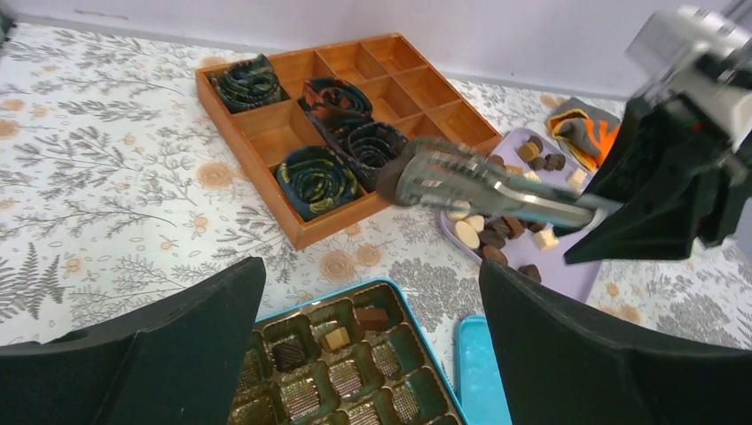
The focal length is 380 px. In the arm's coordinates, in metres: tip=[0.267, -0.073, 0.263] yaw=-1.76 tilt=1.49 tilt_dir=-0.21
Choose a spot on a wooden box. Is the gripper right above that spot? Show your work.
Wooden box: pixel (275, 133)
Going straight down, the gripper lands at: (305, 385)
Gap right in the image ≈ -0.071 m
Gap up in the image ≈ 0.309 m
Image right, in the arm's axes = (cos(yaw), sin(yaw)) = (cos(-1.76), sin(-1.76)) = (-0.188, -0.982)
Image up, in the arm's axes = (-sin(yaw), cos(yaw)) = (0.982, -0.188)
Move = gap right × image right + gap up × image up = -0.071 × (-0.188, -0.982) + 0.309 × (0.982, -0.188) = (0.317, 0.012) m
Target = tip + move = (0.267, -0.073) + (0.317, 0.012) = (0.584, -0.061) m
Distance to move = √(0.317² + 0.012²) = 0.317 m
Lined up (within 0.02 m)? 0.317 ≥ 0.02, so no
